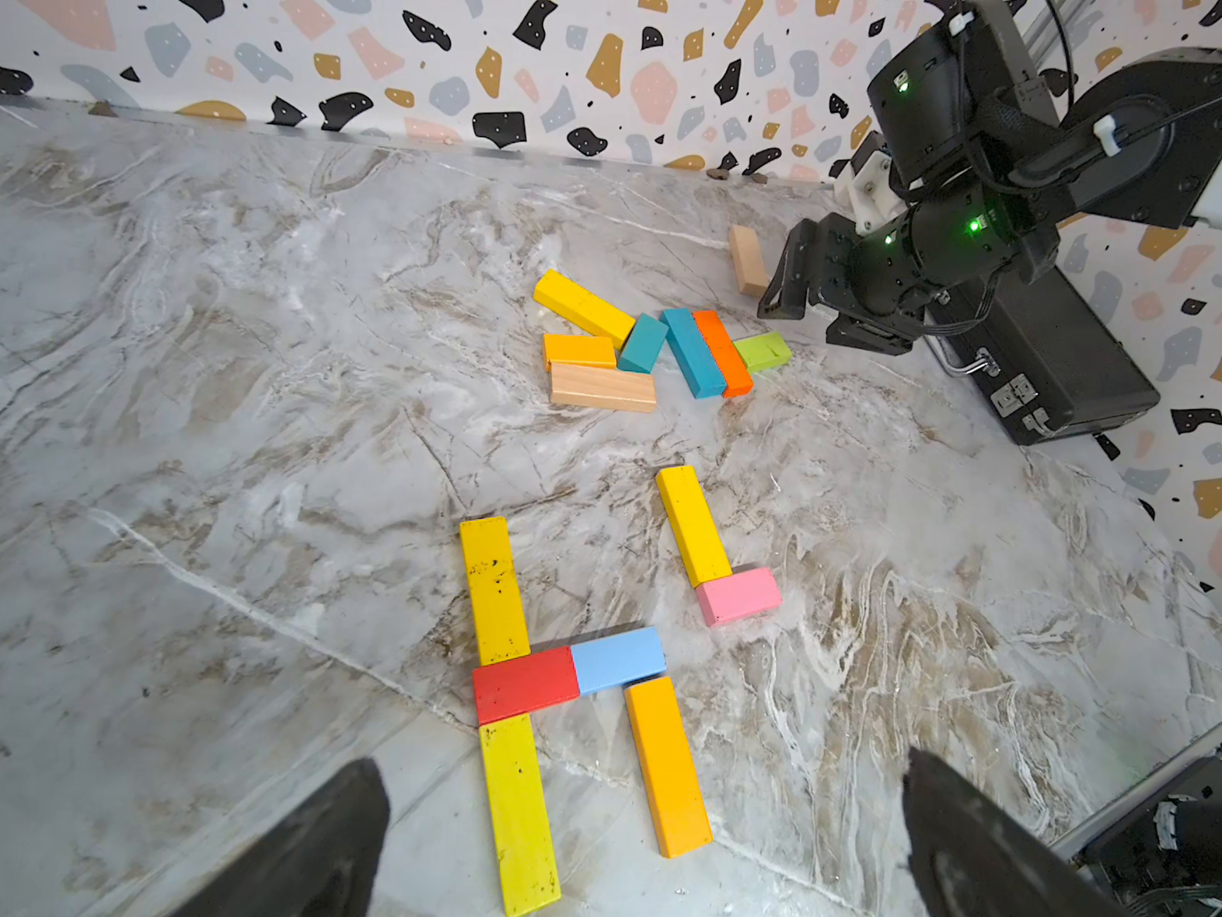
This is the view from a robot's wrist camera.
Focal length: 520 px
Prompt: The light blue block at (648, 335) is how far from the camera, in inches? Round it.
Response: Around 19 inches

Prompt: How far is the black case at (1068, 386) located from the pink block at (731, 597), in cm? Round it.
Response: Around 46 centimetres

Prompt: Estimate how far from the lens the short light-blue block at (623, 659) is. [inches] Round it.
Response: Around 13 inches

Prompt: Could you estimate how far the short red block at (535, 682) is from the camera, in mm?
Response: Around 316 millimetres

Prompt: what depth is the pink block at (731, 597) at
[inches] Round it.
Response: Around 15 inches

